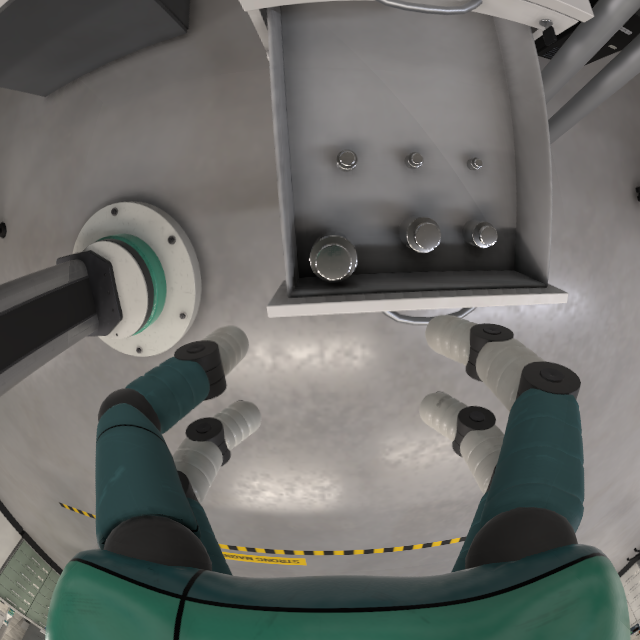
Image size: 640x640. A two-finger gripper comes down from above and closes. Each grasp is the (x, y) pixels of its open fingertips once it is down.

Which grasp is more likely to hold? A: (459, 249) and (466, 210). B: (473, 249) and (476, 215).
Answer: B

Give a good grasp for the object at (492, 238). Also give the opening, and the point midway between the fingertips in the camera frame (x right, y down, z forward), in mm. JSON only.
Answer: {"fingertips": [[474, 252], [481, 214]], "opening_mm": 60, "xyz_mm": [241, -132, 436]}

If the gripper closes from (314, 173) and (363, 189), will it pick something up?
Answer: No

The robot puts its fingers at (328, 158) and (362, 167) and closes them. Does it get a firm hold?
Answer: Yes

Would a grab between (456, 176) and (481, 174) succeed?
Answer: No

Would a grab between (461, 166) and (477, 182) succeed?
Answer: No

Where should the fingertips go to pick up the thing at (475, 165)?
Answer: [[456, 169], [486, 159]]

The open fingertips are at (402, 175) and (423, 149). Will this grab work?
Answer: Yes

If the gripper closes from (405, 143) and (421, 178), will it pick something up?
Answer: Yes

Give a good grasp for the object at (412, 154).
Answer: [[403, 148], [419, 174]]

